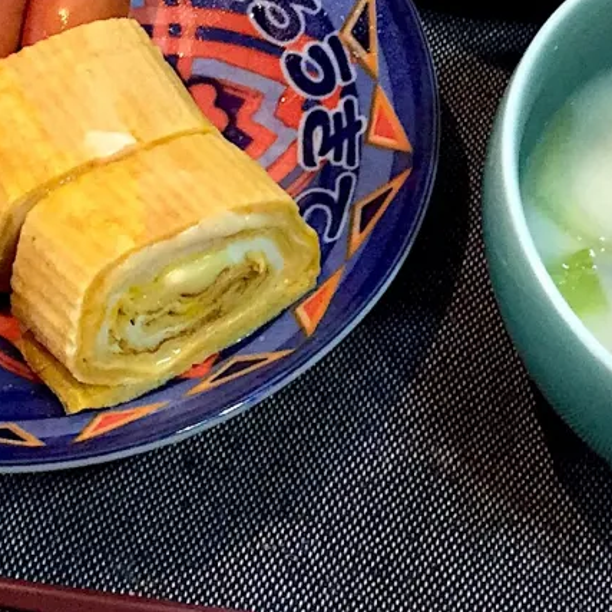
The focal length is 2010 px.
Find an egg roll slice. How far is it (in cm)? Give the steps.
Location: (158, 263)
Edge pixels: (17, 317), (295, 208)
Size in pixels = √((295 − 17)² + (317 − 208)²) = 299 px
Physical size ≈ 5.5 cm
Depth = focal length × physical size / size in pixels = 2010 × 5.5 / 299 = 37.0 cm
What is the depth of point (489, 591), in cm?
36.4
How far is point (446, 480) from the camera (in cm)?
37.6
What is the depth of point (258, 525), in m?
0.368
